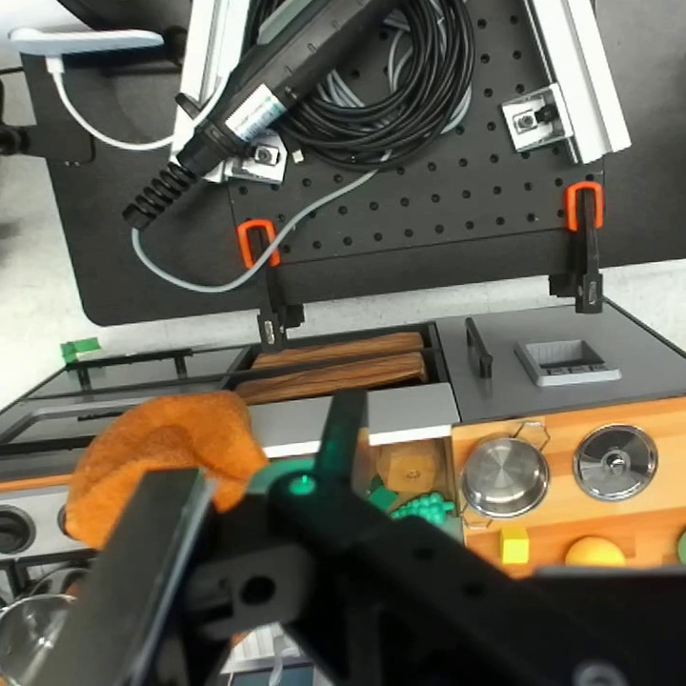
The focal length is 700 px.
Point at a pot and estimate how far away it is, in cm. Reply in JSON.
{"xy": [505, 476], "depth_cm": 79.3}
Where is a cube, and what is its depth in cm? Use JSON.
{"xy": [514, 546], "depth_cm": 80.3}
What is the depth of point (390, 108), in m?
0.527
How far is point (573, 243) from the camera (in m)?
0.593
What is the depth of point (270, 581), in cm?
11.5
